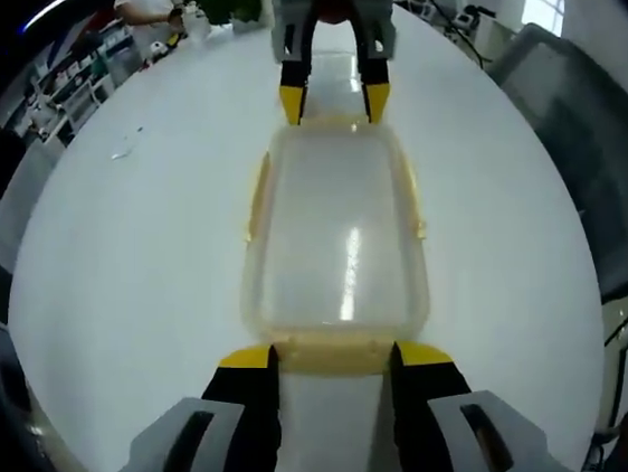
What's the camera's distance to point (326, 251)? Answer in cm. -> Roughly 14.5 centimetres from the viewpoint.
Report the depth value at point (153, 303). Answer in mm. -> Maybe 144 millimetres.
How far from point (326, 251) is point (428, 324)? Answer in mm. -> They're about 77 millimetres apart.
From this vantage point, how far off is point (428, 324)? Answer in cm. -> About 12.0 centimetres.
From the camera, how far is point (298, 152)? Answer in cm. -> I'd say 19.1 centimetres.
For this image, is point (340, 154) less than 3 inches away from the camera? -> Nope.
